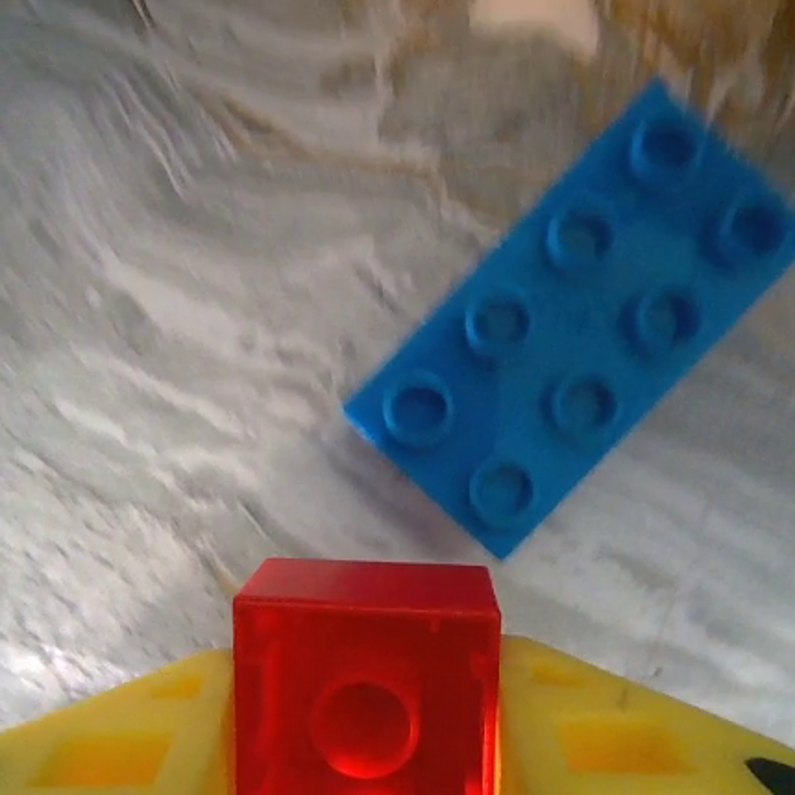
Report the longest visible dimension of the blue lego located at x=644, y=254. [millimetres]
About 63 mm
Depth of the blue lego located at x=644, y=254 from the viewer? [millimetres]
About 98 mm
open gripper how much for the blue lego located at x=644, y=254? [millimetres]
About 30 mm
